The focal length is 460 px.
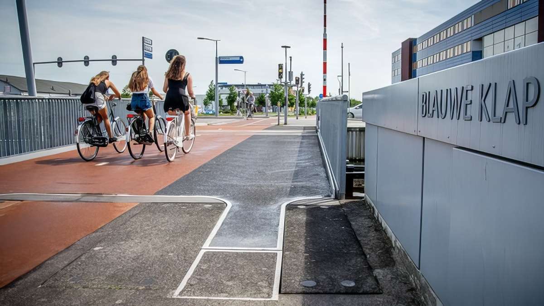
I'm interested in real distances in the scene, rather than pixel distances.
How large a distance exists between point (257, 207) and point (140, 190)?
1.96 metres

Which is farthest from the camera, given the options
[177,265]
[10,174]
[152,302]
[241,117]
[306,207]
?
[241,117]

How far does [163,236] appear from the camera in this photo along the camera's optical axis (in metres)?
4.29

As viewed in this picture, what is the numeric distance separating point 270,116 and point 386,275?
5392 centimetres

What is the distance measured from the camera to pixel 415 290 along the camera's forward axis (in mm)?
3064

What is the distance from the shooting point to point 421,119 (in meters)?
2.87

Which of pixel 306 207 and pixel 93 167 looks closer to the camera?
pixel 306 207

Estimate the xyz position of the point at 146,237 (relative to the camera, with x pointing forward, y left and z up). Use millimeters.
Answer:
(4242, 1151, -778)

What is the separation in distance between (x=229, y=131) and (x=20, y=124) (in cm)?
1199

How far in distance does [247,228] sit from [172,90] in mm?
5400

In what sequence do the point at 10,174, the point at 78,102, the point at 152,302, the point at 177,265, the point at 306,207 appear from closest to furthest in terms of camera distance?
the point at 152,302
the point at 177,265
the point at 306,207
the point at 10,174
the point at 78,102

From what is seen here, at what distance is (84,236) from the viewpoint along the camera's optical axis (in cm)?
428

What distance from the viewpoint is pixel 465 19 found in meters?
56.8

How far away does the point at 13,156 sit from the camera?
29.1 feet

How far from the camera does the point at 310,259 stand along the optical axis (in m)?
3.66

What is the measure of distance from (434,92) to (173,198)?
3929 mm

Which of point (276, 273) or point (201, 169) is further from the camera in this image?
point (201, 169)

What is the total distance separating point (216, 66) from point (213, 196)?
4510 centimetres

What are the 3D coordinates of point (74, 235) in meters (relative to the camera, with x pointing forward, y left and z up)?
(4.32, 1.84, -0.77)

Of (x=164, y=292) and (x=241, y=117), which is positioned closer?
(x=164, y=292)

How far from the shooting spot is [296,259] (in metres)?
3.67

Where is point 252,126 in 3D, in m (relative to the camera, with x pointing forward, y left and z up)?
(26.86, 1.12, 1.56)

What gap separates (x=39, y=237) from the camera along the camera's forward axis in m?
4.27
